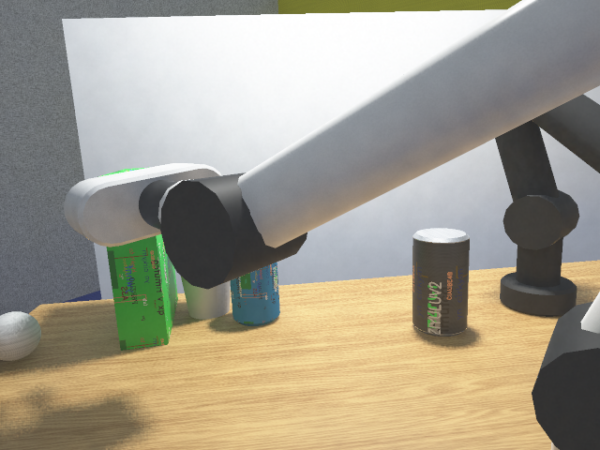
the ball @ (18, 335) distance from viewpoint (m): 0.498
the jar @ (256, 296) depth (m): 0.568
the can @ (441, 281) depth (m): 0.509
more distant of the spot at pixel (213, 292) / the spot at pixel (573, 375): spot at pixel (213, 292)
the can @ (441, 281) / the ball @ (18, 335) distance (m): 0.492
front-most of the spot at pixel (525, 178), the spot at pixel (451, 42): spot at pixel (525, 178)
